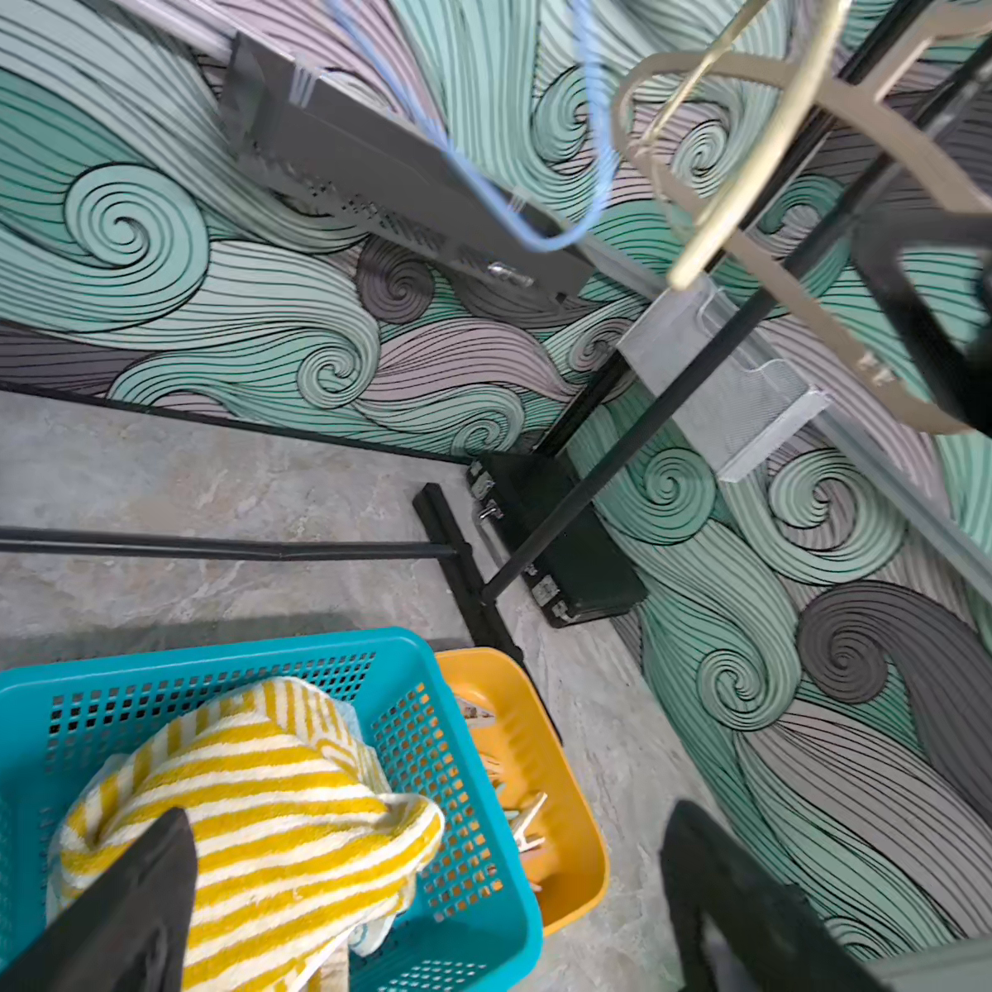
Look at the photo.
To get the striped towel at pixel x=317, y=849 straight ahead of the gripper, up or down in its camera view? Down
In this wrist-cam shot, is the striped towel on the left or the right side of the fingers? Left
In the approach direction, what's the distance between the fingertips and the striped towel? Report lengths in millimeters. ~139 millimeters
